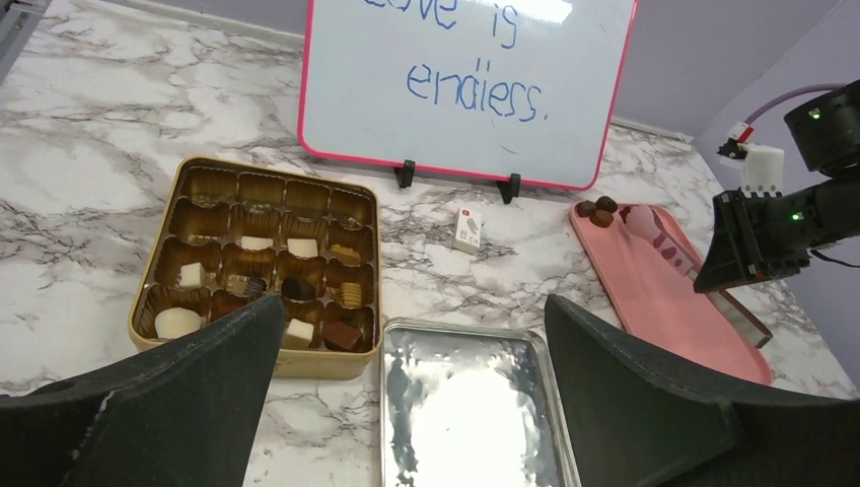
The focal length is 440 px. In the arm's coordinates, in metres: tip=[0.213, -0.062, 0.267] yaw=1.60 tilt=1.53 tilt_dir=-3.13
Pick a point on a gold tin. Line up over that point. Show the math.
Gold tin: at (304, 362)
Going straight down, the gripper lands at: (307, 463)
Gap right in the picture ≈ -0.018 m
Gap up in the picture ≈ 0.066 m
Picture right, in the arm's axes = (cos(yaw), sin(yaw)) = (cos(1.60), sin(1.60)) = (-0.029, 1.000)
Picture up, in the arm's axes = (-sin(yaw), cos(yaw)) = (-1.000, -0.029)
Move = gap right × picture right + gap up × picture up = -0.018 × (-0.029, 1.000) + 0.066 × (-1.000, -0.029) = (-0.065, -0.020) m
Goal = tip + move = (0.213, -0.062) + (-0.065, -0.020) = (0.148, -0.082) m
Length of the move = √((-0.065)² + (-0.020)²) = 0.068 m
Lined up before the move (within 0.02 m)? 0.068 ≥ 0.02, so no
